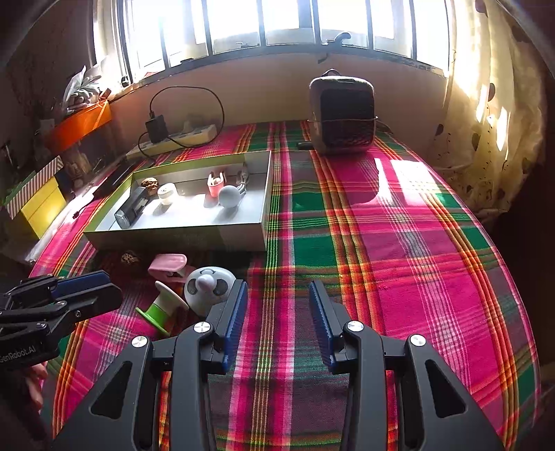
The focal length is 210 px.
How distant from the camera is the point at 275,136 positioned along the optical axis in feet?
1.407

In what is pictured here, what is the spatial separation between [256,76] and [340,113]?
307 millimetres

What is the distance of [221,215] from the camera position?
239 millimetres

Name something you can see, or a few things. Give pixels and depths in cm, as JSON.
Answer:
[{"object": "toy", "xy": [208, 286], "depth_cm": 14.9}]

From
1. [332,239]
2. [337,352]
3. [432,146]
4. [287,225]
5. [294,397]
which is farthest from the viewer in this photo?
[432,146]

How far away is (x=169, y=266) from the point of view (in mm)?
161

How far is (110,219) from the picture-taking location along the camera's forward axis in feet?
0.808

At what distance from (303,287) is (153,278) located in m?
0.143

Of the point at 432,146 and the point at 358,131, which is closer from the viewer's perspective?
the point at 358,131

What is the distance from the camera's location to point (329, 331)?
76 millimetres

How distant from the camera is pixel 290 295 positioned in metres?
0.161

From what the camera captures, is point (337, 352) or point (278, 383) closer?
point (337, 352)

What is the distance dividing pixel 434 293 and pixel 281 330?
13.4 cm

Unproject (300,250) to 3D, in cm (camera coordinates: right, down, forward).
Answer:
(2.2, 1.6, 19.2)

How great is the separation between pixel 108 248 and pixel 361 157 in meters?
0.405

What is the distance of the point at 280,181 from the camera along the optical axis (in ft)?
0.932

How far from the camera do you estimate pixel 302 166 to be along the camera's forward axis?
0.311 m

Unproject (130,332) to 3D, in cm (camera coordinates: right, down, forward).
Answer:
(-12.7, 8.7, 14.0)
